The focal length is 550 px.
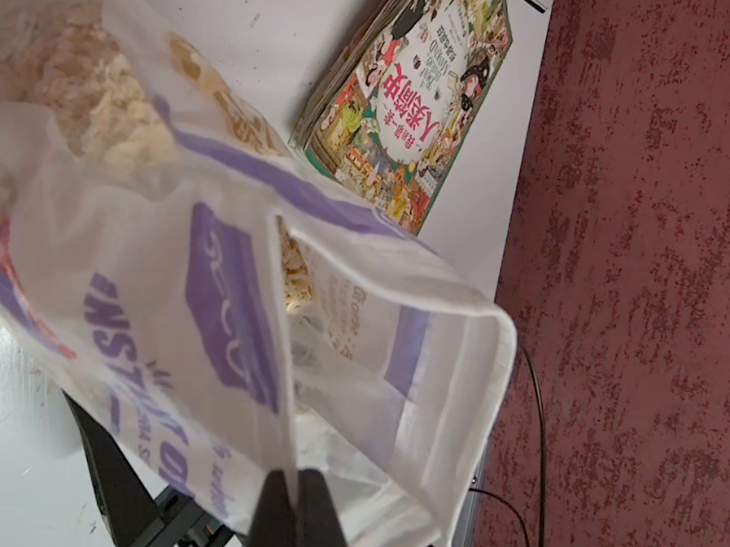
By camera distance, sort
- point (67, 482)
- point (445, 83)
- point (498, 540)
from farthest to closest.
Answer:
1. point (498, 540)
2. point (445, 83)
3. point (67, 482)

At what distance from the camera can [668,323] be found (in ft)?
2.08

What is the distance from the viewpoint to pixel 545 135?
26.33 inches

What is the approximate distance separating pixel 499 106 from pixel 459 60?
10.6cm

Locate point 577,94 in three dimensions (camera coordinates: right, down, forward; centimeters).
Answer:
(23.8, -19.4, 63.7)

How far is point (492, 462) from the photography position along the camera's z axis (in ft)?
2.64

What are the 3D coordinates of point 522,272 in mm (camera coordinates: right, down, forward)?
(191, -7, 723)

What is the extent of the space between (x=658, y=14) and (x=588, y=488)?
50.7 cm

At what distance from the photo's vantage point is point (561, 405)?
0.73 meters

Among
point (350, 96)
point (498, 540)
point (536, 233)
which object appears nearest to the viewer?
point (350, 96)

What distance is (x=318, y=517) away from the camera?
0.284 feet

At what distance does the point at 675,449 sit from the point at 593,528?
143 millimetres

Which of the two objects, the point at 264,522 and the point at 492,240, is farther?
the point at 492,240

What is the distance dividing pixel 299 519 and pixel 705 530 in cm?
70.6

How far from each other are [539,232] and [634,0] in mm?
259

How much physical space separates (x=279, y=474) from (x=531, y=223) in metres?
0.65

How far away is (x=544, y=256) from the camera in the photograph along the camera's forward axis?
0.70m

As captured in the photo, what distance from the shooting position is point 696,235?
601mm

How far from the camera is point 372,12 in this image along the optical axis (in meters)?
0.36

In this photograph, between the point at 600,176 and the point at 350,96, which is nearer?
the point at 350,96

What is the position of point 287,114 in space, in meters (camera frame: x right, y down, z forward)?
(-0.049, -0.095, 0.332)

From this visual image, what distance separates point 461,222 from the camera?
556 mm

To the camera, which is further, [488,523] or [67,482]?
[488,523]
